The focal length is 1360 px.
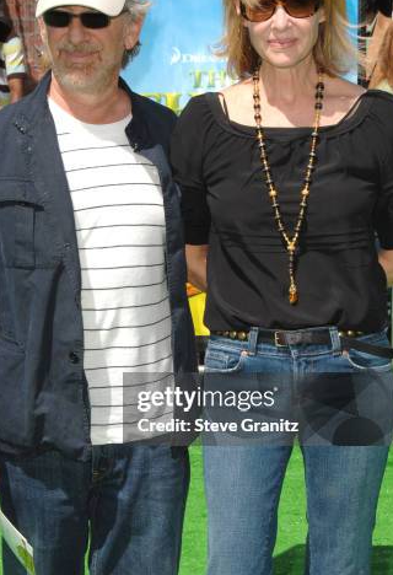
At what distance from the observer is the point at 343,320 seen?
3131 mm

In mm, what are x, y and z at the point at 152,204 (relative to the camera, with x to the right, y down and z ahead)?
(-102, -194, 3186)

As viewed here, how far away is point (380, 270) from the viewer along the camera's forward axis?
3.24m

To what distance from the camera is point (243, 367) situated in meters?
3.14

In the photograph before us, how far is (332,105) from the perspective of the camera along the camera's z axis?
10.6 ft

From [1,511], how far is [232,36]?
1.28 metres

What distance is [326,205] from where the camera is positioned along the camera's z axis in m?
3.13

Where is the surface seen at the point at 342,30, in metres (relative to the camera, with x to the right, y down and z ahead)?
(0.35, -0.63, 3.33)

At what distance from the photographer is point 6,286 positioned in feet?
10.2

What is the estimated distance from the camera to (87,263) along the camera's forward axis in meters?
3.11

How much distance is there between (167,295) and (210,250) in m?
0.15

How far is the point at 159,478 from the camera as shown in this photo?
3.18 m

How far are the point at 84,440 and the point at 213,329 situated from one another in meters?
0.41

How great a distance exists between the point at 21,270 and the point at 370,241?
0.81 m

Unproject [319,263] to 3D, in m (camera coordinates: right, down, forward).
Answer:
(0.28, -0.06, 3.13)

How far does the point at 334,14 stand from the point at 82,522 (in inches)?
53.2

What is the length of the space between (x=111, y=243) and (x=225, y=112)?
17.1 inches

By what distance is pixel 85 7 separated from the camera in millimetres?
3118
